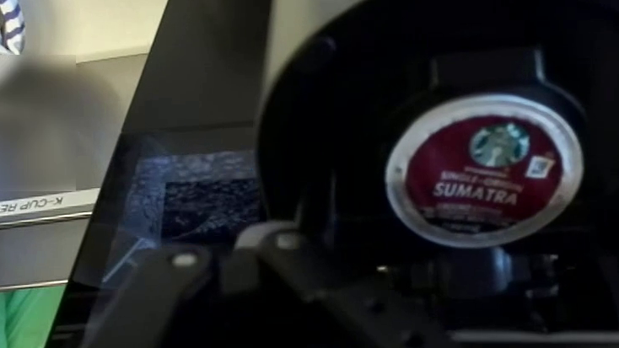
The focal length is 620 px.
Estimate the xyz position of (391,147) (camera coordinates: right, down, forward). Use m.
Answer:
(0.021, -0.007, 0.153)

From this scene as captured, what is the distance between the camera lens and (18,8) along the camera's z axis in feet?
1.425

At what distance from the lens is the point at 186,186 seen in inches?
10.20

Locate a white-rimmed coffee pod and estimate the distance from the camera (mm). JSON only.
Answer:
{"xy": [485, 171], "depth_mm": 155}

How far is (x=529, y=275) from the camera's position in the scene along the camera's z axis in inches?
7.74

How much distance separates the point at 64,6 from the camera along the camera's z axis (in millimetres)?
469

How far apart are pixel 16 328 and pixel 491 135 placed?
0.429 metres

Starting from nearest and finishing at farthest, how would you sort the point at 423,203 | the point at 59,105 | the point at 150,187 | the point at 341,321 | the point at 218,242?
the point at 341,321 < the point at 423,203 < the point at 218,242 < the point at 150,187 < the point at 59,105

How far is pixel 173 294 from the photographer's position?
0.106m

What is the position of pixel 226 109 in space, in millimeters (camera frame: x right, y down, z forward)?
(-38, -30, 287)

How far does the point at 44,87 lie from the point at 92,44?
0.050 meters

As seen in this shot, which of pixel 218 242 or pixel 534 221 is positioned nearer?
pixel 534 221

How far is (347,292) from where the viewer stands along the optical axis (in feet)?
0.323

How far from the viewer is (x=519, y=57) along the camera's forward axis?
14.1 cm

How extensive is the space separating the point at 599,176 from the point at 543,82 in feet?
0.177

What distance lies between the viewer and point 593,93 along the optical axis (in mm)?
155

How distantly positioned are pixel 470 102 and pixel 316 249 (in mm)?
53

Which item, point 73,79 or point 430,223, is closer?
point 430,223
